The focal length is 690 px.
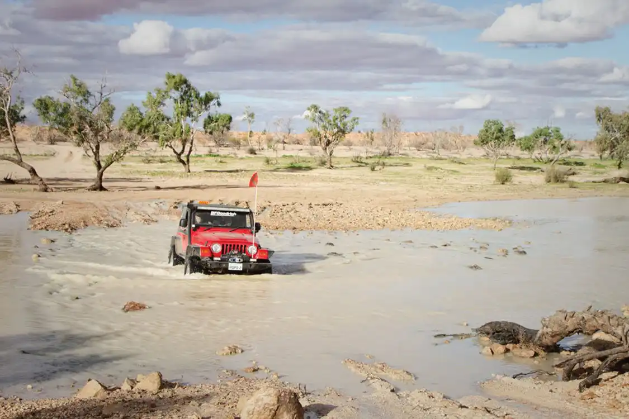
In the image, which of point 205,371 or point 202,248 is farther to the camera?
point 202,248

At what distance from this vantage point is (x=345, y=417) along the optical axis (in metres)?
7.32

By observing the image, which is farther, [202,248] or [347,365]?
[202,248]

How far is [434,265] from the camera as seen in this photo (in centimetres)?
1798

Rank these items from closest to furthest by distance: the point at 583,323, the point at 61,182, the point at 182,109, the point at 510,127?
the point at 583,323 → the point at 61,182 → the point at 182,109 → the point at 510,127

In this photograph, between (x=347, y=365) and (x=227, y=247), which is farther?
(x=227, y=247)

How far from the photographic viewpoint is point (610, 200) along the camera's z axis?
40094 mm

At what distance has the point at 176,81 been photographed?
2003 inches

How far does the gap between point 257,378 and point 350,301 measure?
5107 mm

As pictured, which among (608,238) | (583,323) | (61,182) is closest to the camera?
(583,323)

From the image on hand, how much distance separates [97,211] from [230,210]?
12.7 metres

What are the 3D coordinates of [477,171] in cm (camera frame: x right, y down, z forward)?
(1480, -348, 6269)

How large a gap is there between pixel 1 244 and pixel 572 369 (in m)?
16.0

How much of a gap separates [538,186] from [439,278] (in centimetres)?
3280

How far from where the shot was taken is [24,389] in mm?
7910

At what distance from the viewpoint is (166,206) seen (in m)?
29.0

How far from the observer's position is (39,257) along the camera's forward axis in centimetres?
1720

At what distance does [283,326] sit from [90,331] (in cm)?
308

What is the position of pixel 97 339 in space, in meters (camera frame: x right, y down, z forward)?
(-3.26, 1.96, 10.32)

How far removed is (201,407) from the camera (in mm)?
7258

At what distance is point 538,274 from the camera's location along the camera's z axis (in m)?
17.1

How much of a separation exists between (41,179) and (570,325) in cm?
2992

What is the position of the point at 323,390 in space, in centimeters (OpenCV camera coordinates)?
(11, 220, 838)
